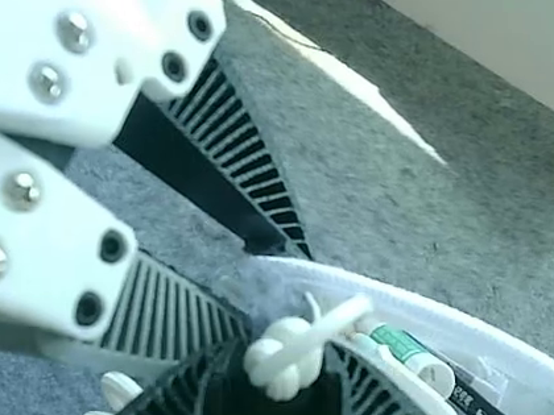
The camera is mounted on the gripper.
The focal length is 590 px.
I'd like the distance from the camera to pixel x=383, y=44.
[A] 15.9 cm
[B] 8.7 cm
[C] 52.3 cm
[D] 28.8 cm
C
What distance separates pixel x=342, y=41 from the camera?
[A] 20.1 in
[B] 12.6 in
A
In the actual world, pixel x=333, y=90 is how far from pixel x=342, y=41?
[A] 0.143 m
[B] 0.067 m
B
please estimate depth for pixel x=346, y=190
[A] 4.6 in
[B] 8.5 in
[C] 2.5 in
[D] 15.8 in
D
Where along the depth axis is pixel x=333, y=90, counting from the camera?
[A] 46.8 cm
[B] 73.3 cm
A
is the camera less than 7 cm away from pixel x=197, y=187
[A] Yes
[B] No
B
